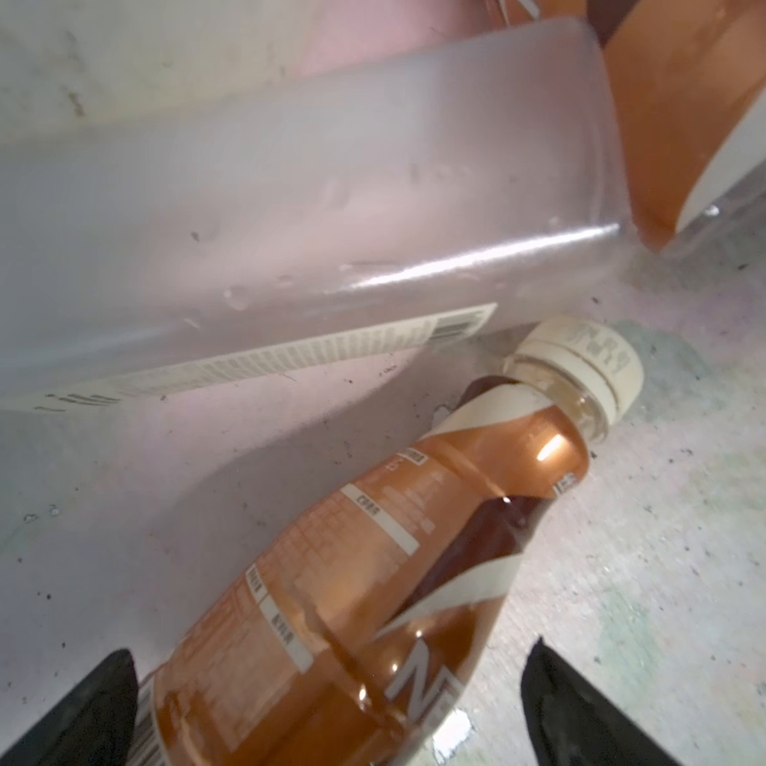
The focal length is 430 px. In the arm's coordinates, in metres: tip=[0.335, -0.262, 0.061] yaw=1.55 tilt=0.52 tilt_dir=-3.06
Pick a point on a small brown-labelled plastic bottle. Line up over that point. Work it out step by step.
Small brown-labelled plastic bottle: at (361, 563)
Going straight down, the gripper lands at: (323, 667)
Error right in the image ≈ 0.009 m
Error up in the image ≈ 0.022 m
Image right, in the arm's axes = (cos(yaw), sin(yaw)) = (cos(1.55), sin(1.55)) = (0.021, 1.000)
Image up, in the arm's axes = (-sin(yaw), cos(yaw)) = (-1.000, 0.021)
Move = error right * image right + error up * image up = 0.009 * (0.021, 1.000) + 0.022 * (-1.000, 0.021) = (-0.022, 0.009) m
Goal = tip + move = (0.335, -0.262) + (-0.022, 0.009) = (0.313, -0.253) m
Distance to move = sqrt((-0.022)^2 + 0.009^2) = 0.024 m
Lined up to begin with (within 0.02 m)? 0.024 >= 0.02, so no
